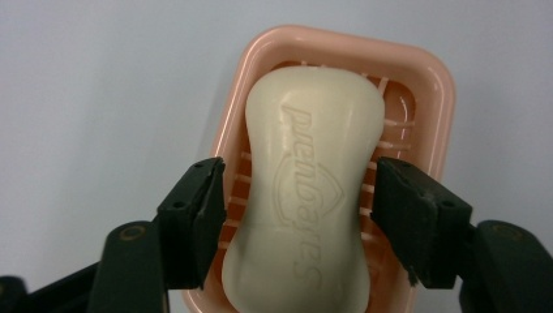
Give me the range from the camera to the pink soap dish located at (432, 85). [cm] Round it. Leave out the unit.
11
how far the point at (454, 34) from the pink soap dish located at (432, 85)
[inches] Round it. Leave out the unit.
2
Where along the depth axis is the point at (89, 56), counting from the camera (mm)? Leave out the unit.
166
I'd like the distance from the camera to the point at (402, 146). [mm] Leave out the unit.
106
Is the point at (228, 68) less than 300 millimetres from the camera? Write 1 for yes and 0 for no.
1
